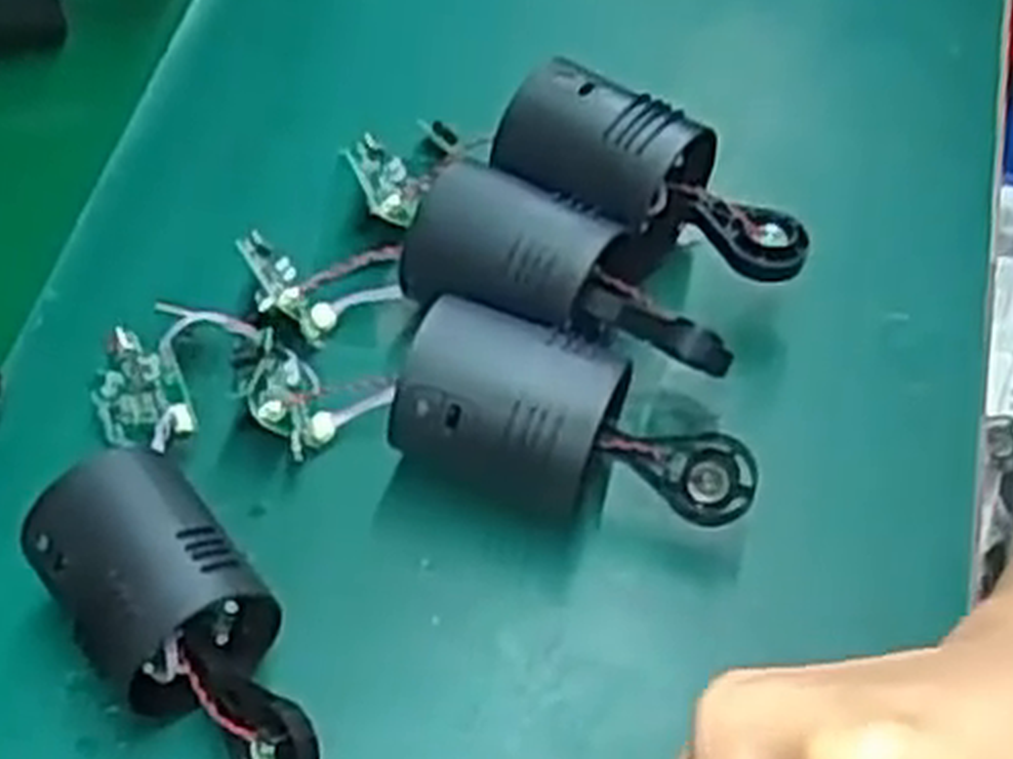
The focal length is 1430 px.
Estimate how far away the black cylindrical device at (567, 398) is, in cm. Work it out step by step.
Edge pixels: (400, 373), (755, 493)
Real span: about 12.1 cm
Apparent span = sqrt((755 - 400)^2 + (493 - 373)^2) = 375 px
Depth = focal length * real span / apparent span = 1430 * 12.1 / 375 = 46.1 cm
